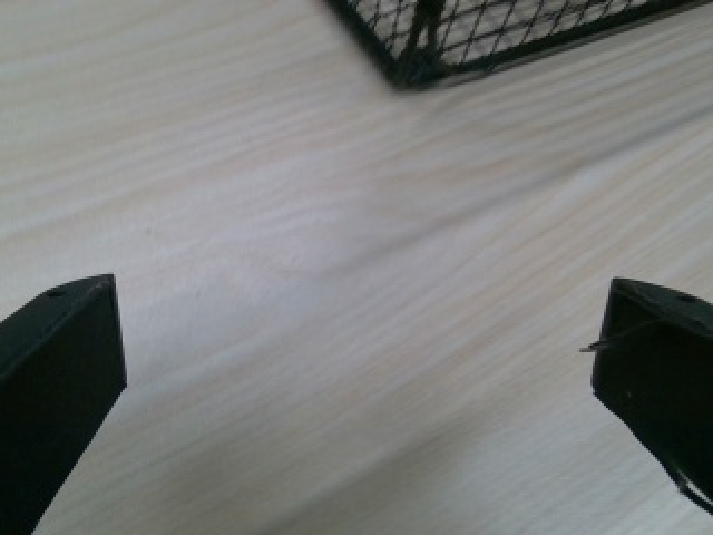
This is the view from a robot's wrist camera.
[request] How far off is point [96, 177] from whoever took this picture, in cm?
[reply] 15.5 centimeters
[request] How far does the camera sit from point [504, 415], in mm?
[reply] 137 millimeters
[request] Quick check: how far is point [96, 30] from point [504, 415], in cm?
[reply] 20.6 centimeters
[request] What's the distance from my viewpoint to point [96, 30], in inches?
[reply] 7.3 inches
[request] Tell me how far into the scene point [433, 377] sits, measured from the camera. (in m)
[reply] 0.139 meters
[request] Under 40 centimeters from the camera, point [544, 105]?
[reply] yes
